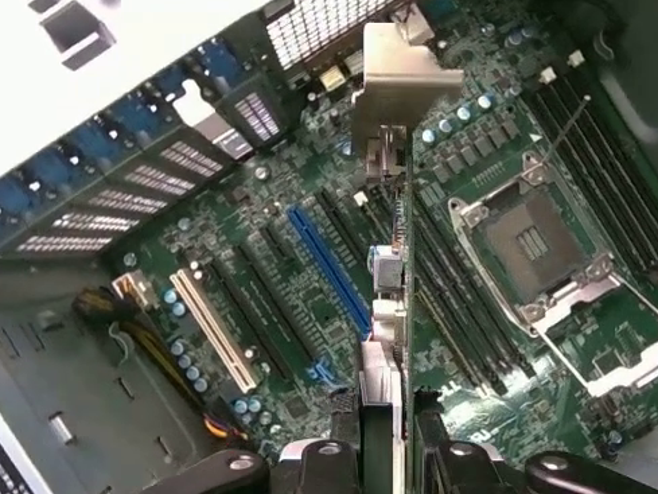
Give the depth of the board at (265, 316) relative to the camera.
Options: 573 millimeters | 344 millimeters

344 millimeters

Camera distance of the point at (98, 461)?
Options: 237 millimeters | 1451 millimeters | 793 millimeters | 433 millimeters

237 millimeters

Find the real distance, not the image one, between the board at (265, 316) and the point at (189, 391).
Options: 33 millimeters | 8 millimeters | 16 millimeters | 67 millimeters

67 millimeters

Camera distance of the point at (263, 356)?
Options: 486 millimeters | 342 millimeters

342 millimeters

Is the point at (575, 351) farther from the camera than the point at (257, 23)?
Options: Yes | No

Yes

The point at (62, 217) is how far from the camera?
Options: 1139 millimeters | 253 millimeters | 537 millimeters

253 millimeters

